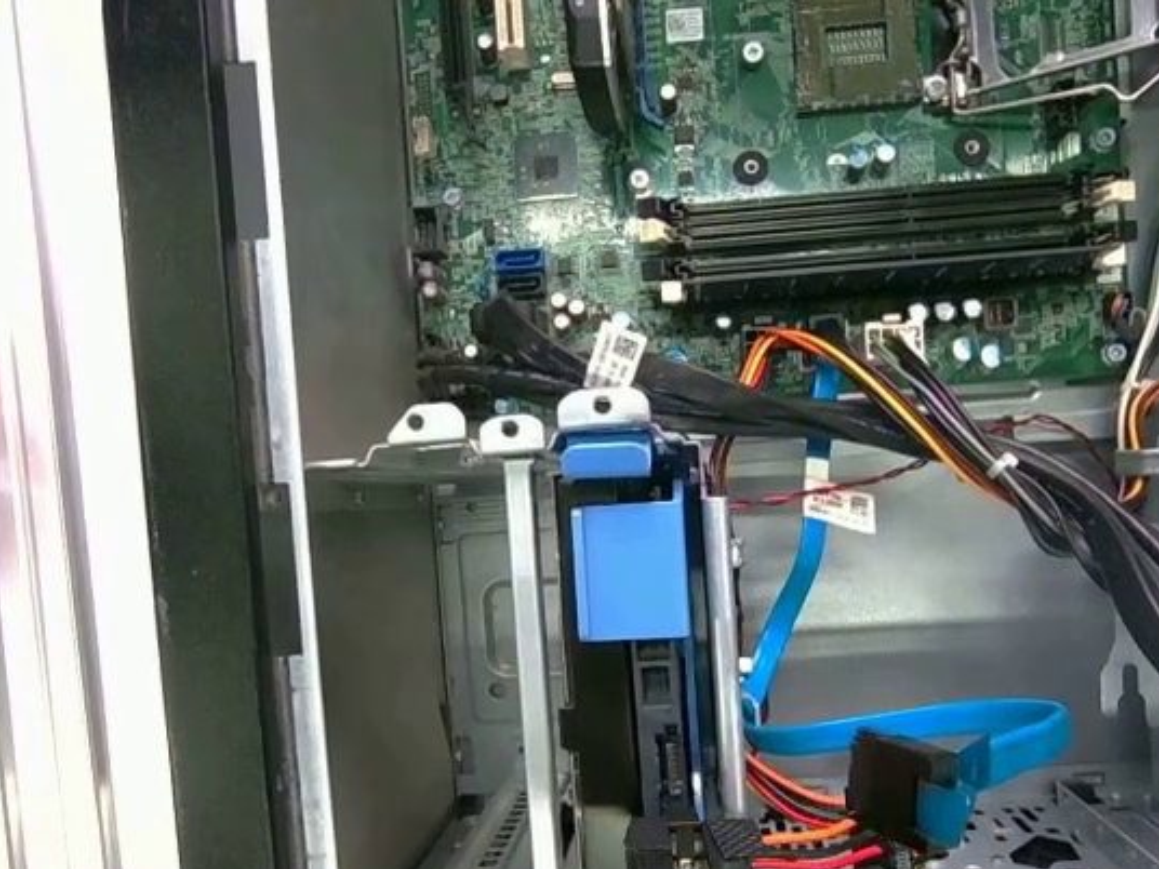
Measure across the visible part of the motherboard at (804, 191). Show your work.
Actual size ≈ 23.9 cm
Endpoints: (411, 191), (1129, 191)
Size in pixels = 1129 - 411 = 718 px
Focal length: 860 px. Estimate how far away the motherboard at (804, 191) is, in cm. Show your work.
Depth = focal length · actual size / size in pixels = 860 · 23.9 / 718 = 28.6 cm
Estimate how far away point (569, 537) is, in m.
0.16
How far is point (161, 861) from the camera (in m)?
0.34
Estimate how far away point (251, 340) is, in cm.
15.4
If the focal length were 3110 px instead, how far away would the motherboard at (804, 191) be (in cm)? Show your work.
Depth = focal length · actual size / size in pixels = 3110 · 23.9 / 718 = 103.5 cm
